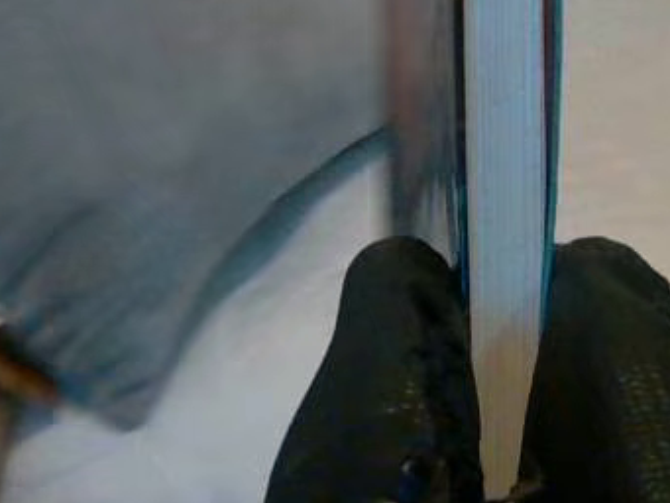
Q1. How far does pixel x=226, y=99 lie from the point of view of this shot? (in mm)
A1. The camera is 458 millimetres from pixel x=226, y=99.

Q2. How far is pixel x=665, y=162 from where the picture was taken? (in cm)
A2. Approximately 55.0 centimetres.

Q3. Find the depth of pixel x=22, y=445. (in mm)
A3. I'd estimate 431 millimetres.

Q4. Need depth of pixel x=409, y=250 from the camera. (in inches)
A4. Looks like 3.5 inches.

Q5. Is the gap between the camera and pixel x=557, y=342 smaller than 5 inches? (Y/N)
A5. Y.

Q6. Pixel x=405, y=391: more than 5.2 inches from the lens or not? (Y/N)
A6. N.

